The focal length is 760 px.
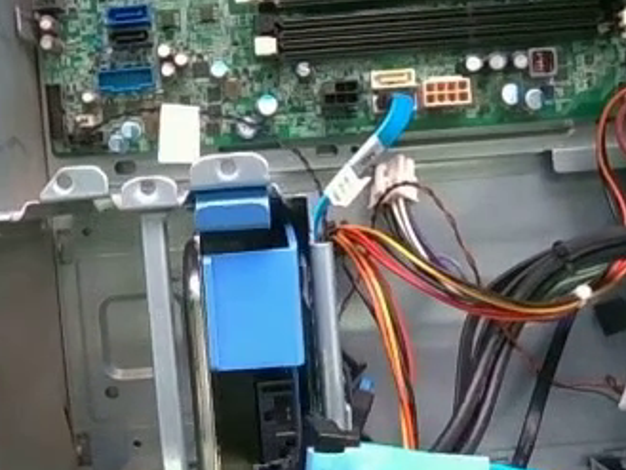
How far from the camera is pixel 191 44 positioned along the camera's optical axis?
31.3cm

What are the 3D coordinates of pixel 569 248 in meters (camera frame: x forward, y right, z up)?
(0.284, 0.094, -0.005)

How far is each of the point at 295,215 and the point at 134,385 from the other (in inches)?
7.30

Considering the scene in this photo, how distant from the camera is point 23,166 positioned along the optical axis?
283mm

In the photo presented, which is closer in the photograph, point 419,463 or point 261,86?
point 419,463

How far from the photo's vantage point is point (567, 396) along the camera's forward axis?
35.0 cm

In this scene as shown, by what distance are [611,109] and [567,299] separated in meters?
0.087

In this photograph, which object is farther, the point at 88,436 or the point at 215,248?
the point at 88,436

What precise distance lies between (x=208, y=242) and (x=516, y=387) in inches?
8.57

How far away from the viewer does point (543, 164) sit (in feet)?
1.112

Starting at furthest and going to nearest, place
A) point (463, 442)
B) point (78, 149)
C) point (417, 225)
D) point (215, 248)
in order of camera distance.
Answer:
point (417, 225), point (78, 149), point (463, 442), point (215, 248)

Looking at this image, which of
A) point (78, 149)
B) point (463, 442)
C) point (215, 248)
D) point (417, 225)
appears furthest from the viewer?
point (417, 225)

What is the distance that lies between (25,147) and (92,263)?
65 millimetres

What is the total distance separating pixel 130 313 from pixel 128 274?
0.057 feet

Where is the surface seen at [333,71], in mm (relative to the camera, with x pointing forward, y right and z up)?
(317, 8, 69)

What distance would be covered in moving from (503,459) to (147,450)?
16.0cm

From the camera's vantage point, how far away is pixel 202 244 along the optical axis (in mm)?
174

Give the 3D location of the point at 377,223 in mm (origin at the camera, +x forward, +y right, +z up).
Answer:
(329, 27, 5)

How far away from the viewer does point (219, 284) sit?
173 millimetres

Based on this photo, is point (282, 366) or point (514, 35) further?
point (514, 35)

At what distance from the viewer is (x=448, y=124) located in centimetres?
32.6

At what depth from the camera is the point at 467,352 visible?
291 millimetres

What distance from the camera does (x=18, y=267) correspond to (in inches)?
10.75
